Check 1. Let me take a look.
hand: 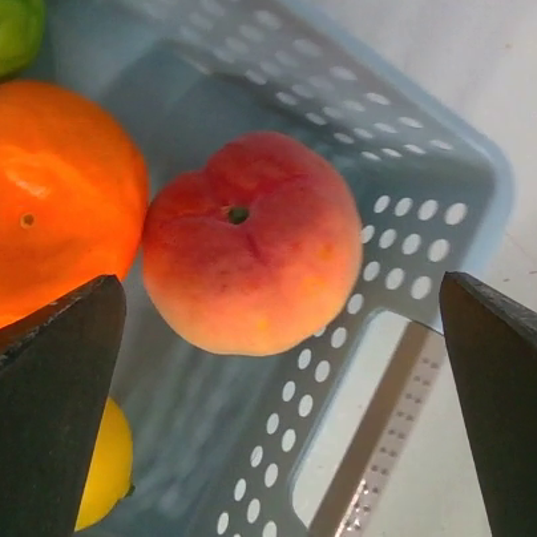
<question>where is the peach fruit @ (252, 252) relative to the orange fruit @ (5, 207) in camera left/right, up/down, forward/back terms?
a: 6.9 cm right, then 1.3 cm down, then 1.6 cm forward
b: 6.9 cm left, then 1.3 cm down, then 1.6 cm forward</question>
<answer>a</answer>
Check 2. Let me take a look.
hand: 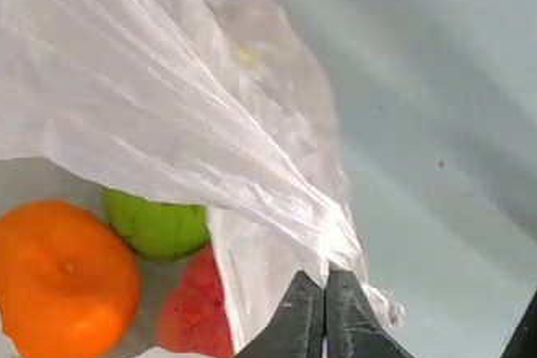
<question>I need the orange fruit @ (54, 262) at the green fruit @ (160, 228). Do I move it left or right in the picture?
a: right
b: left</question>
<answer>a</answer>
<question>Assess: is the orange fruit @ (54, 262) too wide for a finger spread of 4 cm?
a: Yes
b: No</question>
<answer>a</answer>
